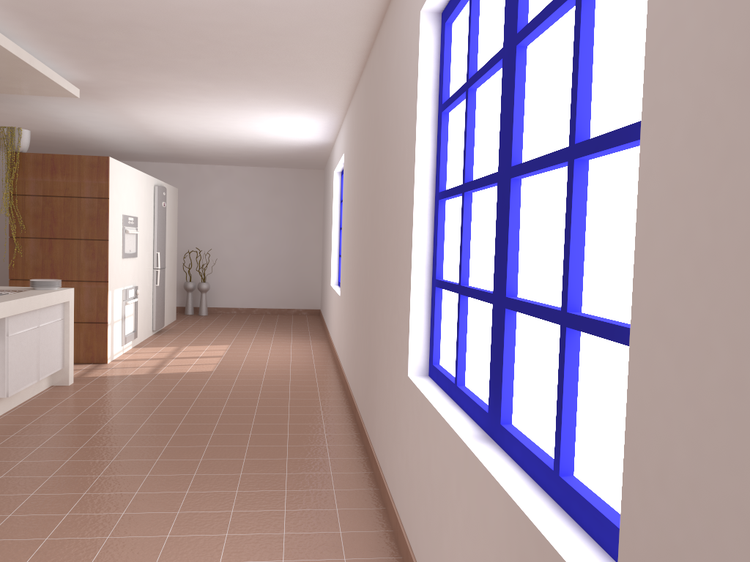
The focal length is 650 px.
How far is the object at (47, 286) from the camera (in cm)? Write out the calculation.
Endpoints: (30, 286), (61, 286)
Actual size ≈ 24.9 cm
Size in pixels = 61 − 30 = 31 px
Depth = focal length × actual size ÷ size in pixels = 650 × 24.9 ÷ 31 = 522.1 cm
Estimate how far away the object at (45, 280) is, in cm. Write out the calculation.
Endpoints: (30, 280), (61, 280)
Actual size ≈ 24.9 cm
Size in pixels = 61 − 30 = 31 px
Depth = focal length × actual size ÷ size in pixels = 650 × 24.9 ÷ 31 = 522.1 cm
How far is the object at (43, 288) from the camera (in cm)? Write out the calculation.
Endpoints: (31, 287), (60, 287)
Actual size ≈ 22.7 cm
Size in pixels = 60 − 31 = 29 px
Depth = focal length × actual size ÷ size in pixels = 650 × 22.7 ÷ 29 = 508.8 cm
